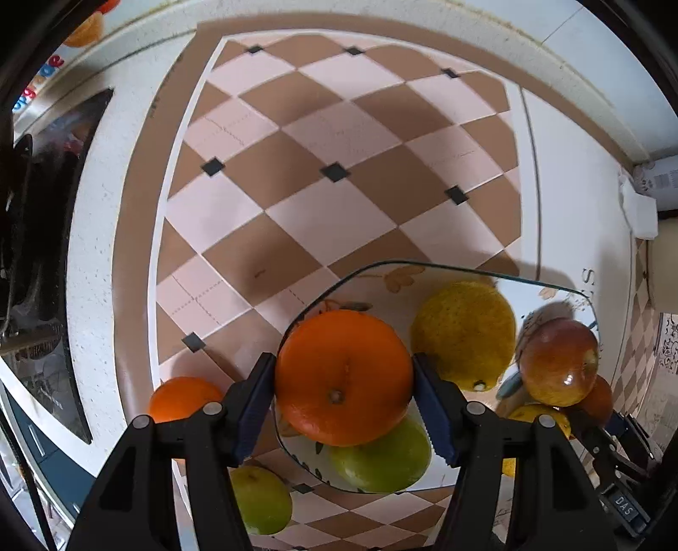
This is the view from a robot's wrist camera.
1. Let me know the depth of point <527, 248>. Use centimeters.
16.2 cm
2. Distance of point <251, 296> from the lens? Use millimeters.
154 mm
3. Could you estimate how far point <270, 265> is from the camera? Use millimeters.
153 mm
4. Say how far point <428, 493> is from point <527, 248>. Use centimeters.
22.9 cm
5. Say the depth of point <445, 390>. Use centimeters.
8.4 cm
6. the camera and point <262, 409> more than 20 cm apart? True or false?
false
